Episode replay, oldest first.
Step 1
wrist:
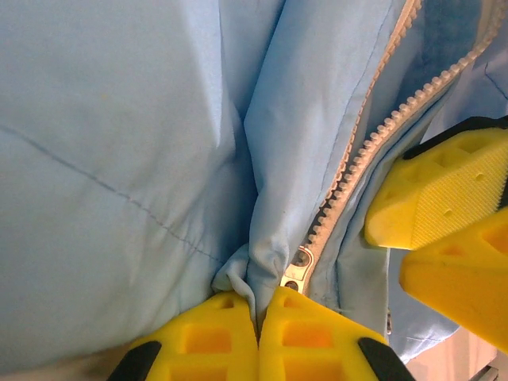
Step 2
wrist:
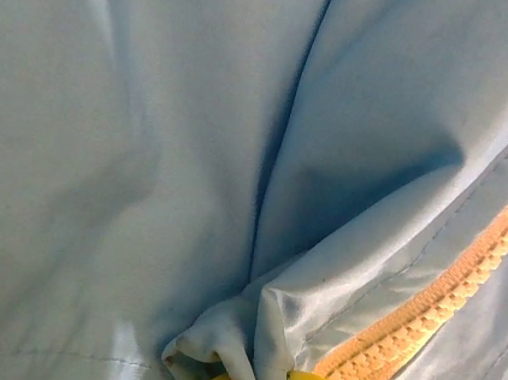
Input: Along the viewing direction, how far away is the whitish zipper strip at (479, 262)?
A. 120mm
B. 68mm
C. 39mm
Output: A. 120mm
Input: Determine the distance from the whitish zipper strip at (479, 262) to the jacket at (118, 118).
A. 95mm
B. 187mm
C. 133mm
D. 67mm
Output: A. 95mm
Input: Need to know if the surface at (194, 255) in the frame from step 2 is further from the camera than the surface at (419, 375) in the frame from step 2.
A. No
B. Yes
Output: A. No
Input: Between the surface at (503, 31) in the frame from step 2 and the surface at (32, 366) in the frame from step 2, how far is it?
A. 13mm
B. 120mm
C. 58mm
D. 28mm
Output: B. 120mm
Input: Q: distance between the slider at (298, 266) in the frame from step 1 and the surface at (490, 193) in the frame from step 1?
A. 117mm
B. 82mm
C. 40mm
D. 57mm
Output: B. 82mm
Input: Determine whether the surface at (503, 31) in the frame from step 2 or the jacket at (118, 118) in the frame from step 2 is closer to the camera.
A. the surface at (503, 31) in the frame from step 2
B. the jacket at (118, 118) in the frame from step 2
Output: B. the jacket at (118, 118) in the frame from step 2
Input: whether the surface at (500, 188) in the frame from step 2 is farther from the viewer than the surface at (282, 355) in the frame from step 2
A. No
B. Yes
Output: B. Yes
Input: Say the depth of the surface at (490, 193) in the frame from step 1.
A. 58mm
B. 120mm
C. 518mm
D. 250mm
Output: B. 120mm
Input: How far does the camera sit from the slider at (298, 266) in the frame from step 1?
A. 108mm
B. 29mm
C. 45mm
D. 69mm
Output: A. 108mm
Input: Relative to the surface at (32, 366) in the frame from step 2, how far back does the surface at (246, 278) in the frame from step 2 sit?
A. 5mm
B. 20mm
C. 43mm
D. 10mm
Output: B. 20mm
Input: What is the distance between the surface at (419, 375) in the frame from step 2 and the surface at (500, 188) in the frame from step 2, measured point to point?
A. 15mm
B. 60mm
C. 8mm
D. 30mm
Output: B. 60mm
